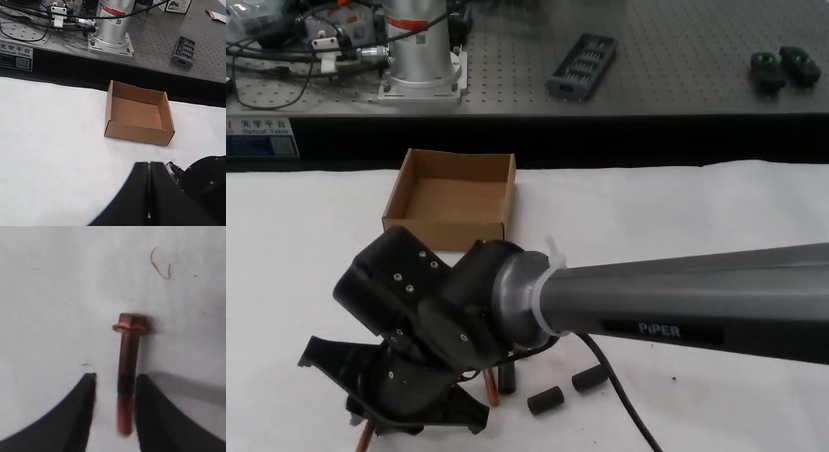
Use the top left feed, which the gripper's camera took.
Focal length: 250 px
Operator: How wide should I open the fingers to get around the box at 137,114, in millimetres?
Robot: 159 mm.
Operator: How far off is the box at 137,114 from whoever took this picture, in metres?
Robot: 0.647 m.
